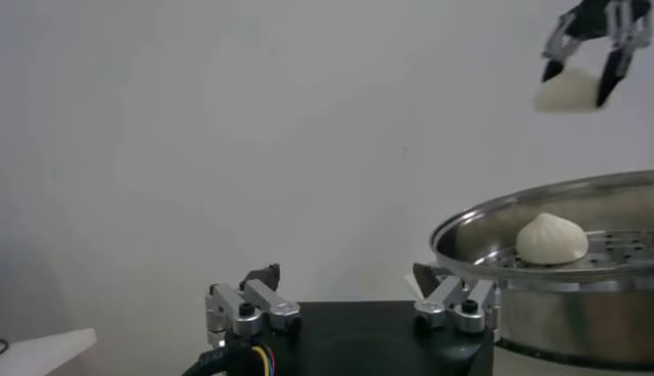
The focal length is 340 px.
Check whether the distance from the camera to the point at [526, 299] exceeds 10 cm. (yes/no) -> yes
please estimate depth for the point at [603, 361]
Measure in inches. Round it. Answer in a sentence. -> The distance from the camera to the point at [603, 361] is 9 in.
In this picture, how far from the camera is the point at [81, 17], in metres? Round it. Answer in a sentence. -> The range from the camera to the point at [81, 17] is 0.61 m.
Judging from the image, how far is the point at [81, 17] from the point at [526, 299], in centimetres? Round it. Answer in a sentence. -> The straight-line distance between the point at [81, 17] and the point at [526, 299] is 82 cm.
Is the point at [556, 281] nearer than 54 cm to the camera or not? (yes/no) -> yes
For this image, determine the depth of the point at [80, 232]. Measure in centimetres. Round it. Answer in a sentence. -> The estimated depth of the point at [80, 232] from the camera is 66 cm.
